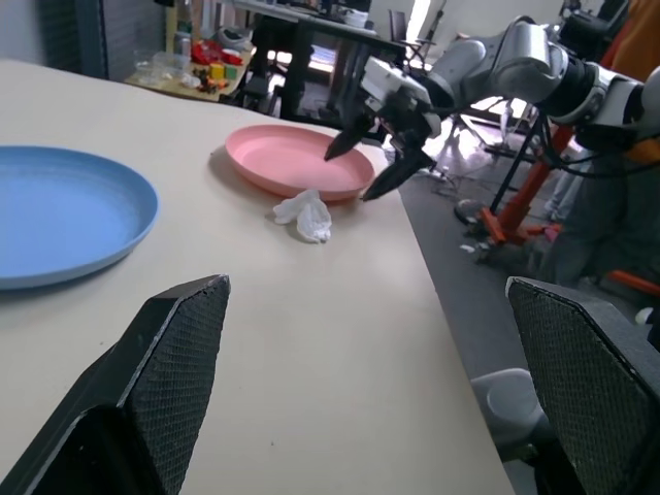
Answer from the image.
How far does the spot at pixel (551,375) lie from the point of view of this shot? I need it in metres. 0.084
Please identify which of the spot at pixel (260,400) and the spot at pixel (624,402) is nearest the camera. spot at pixel (624,402)
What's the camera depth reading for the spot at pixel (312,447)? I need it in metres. 0.225
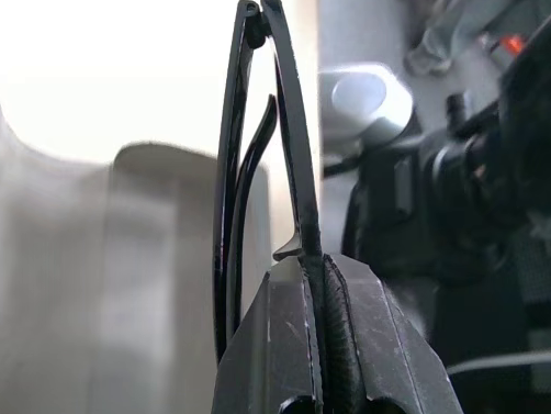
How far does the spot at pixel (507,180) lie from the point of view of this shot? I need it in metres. 0.288
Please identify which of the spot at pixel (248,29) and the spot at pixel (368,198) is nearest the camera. spot at pixel (248,29)
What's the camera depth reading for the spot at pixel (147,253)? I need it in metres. 0.158
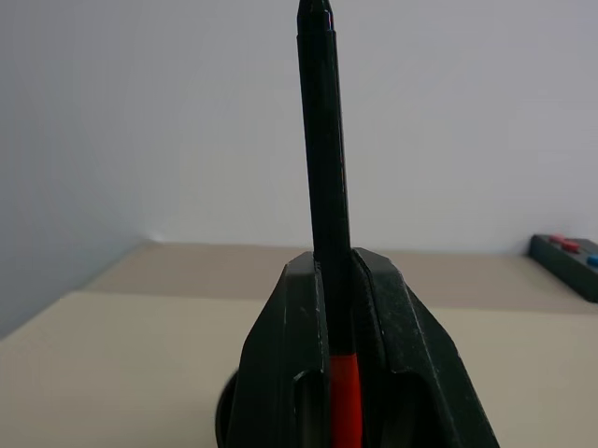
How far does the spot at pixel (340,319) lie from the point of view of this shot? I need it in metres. 0.093
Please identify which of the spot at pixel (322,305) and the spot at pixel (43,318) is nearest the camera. spot at pixel (322,305)
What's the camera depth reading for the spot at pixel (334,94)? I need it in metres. 0.092
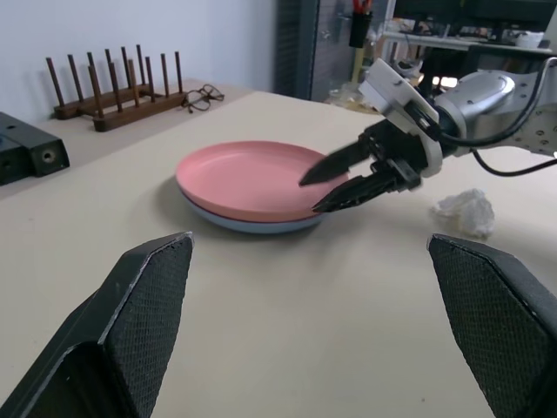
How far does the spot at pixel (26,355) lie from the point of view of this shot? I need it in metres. 0.218
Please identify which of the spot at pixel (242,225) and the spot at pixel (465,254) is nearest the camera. spot at pixel (465,254)
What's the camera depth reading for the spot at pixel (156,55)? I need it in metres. 0.744
